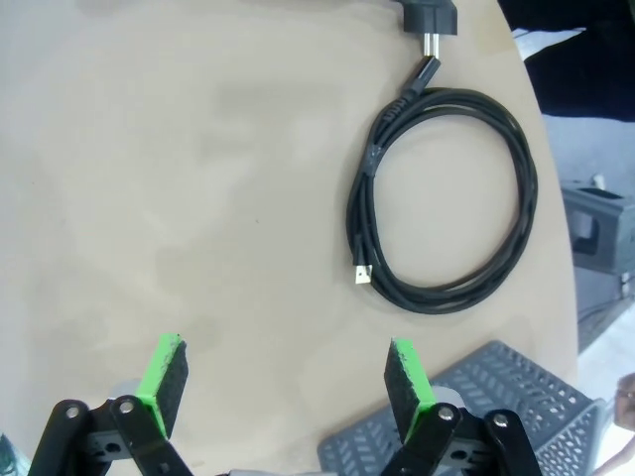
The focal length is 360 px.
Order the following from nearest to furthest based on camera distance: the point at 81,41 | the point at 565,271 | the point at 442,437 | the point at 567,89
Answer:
the point at 442,437 < the point at 81,41 < the point at 565,271 < the point at 567,89

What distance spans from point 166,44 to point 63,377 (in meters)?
0.259

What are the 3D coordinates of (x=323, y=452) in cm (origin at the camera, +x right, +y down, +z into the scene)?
(0.5, 17.5, 27.3)

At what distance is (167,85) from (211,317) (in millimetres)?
156

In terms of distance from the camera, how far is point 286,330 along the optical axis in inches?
9.91

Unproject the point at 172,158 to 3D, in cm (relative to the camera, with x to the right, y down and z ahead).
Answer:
(-9.1, -5.5, 20.8)

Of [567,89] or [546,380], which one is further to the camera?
[567,89]

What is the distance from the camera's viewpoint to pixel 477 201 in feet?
0.846

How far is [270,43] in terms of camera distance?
20.2cm

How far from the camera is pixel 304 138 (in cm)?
22.2

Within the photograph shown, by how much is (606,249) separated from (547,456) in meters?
1.091

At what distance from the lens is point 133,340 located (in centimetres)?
23.0

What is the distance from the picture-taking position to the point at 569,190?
1.172 meters

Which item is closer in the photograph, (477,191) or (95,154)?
(95,154)

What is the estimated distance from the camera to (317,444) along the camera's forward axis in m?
0.285

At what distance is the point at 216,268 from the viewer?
0.231 m

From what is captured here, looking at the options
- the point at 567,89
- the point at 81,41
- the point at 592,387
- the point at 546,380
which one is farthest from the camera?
the point at 592,387

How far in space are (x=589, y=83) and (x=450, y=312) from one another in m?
0.503

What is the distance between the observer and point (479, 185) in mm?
256

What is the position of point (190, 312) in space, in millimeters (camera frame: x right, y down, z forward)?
(-88, 46, 234)

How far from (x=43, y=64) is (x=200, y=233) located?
0.169 meters

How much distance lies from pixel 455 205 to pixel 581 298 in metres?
1.779

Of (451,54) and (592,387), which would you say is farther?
(592,387)
